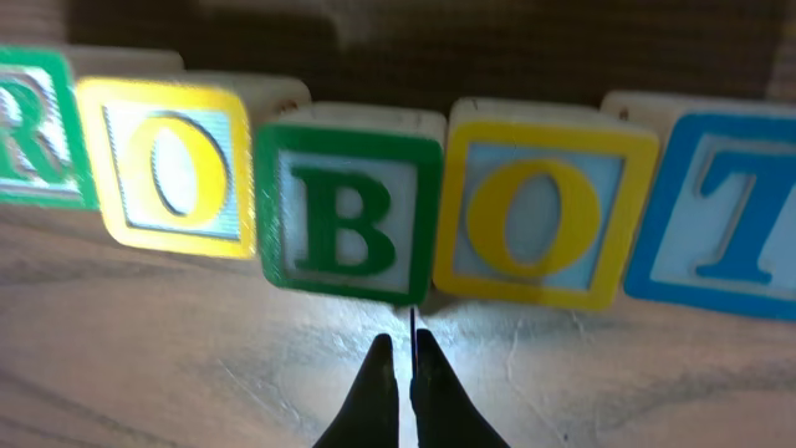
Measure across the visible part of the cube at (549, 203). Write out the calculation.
Actual size ~ 2.9 cm
Endpoints: (441, 191), (638, 214)
Size in pixels = sqrt((638 - 441)**2 + (214 - 191)**2) = 198 px
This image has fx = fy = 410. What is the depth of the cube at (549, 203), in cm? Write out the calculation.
Depth = focal length * actual size / size in pixels = 410 * 2.9 / 198 = 6.0 cm
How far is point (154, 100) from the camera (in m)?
0.062
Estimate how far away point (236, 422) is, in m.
0.134
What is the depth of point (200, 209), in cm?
6.8
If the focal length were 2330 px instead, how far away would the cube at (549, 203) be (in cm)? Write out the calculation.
Depth = focal length * actual size / size in pixels = 2330 * 2.9 / 198 = 34.1 cm
